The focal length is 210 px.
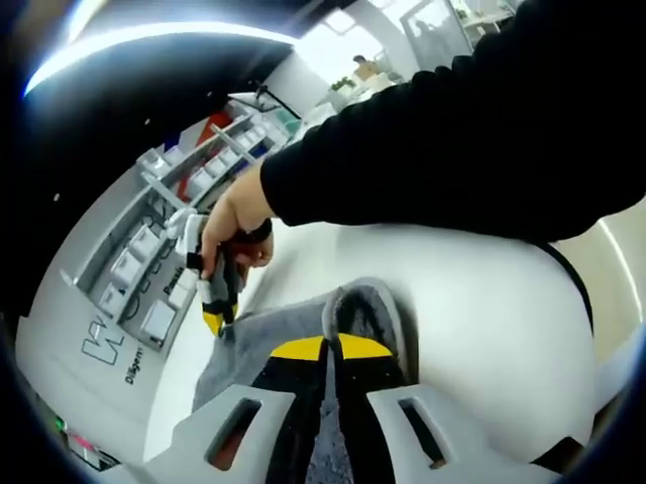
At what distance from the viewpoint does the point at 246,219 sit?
0.22m

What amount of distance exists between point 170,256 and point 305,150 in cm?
294.6

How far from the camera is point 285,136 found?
459.9 centimetres

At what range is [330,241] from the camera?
266mm

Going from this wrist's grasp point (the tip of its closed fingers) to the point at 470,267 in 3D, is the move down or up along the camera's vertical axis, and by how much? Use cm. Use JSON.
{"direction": "up", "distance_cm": 3.3}

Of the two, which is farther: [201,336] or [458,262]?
[201,336]

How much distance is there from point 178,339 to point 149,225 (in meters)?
2.34

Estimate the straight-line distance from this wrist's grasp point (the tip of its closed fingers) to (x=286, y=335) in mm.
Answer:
74

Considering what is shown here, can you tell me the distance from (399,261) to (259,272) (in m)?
0.29

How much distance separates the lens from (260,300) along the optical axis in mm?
309

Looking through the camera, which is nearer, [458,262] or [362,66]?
[458,262]

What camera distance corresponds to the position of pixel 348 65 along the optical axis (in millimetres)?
3804

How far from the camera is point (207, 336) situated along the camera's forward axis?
0.40 m

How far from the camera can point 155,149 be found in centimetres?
252.9

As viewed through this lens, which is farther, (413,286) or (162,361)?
(162,361)

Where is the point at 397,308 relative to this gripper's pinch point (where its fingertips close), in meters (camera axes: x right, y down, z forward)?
(0.052, -0.003, 0.017)

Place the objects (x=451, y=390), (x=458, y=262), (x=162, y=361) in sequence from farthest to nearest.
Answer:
(x=162, y=361)
(x=458, y=262)
(x=451, y=390)

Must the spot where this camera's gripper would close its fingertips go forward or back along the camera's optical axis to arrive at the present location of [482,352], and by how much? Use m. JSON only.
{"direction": "back", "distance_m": 0.046}

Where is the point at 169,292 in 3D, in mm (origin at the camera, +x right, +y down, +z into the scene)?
(-1965, 647, 2091)

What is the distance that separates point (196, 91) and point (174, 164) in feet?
5.31

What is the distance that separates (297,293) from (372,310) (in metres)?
0.13

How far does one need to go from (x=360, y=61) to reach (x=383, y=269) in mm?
4464

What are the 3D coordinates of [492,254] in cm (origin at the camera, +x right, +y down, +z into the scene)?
(10.5, 0.9, 10.6)

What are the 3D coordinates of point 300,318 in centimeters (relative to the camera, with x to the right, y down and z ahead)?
(-2.3, 6.7, 17.6)

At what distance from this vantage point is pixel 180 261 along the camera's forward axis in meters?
2.36

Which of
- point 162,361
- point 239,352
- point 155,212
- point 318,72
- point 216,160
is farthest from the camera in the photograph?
point 318,72

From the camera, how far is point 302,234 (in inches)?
13.70
